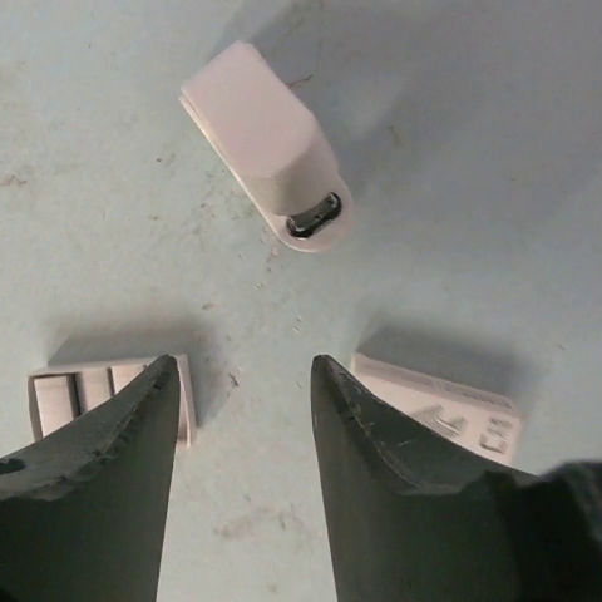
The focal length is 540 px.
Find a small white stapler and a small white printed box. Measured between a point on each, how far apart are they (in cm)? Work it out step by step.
Small white stapler: at (269, 146), depth ~ 12.3 cm
Small white printed box: at (450, 408), depth ~ 16.7 cm
Difference in the image plane ~ 9.0 cm
Depth difference = 16.7 - 12.3 = 4.4 cm
Straight-line distance = sqrt(difference in the image plane**2 + depth difference**2) = sqrt(9.0**2 + 4.4**2) = 10.0 cm
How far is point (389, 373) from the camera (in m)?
0.171
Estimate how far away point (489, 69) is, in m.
0.171
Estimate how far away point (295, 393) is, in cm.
18.9
